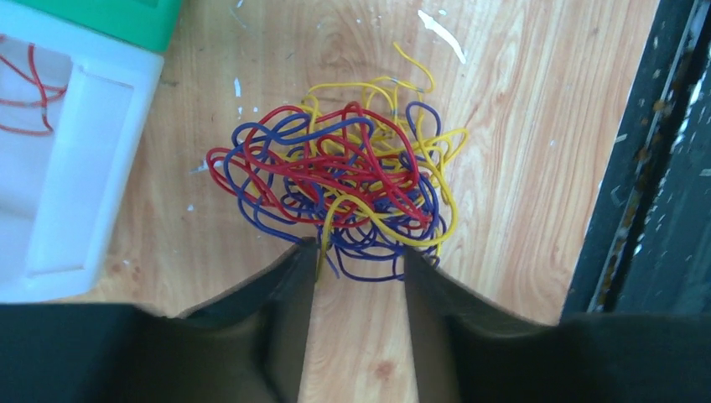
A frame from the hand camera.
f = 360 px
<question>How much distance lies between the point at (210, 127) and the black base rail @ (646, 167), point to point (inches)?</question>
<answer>10.1 inches</answer>
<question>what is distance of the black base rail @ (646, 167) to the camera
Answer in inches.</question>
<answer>8.7 inches</answer>
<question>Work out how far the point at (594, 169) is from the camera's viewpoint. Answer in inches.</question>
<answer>8.3 inches</answer>
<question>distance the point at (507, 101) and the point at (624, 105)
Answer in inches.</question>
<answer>2.7 inches</answer>
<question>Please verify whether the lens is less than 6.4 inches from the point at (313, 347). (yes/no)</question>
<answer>No</answer>
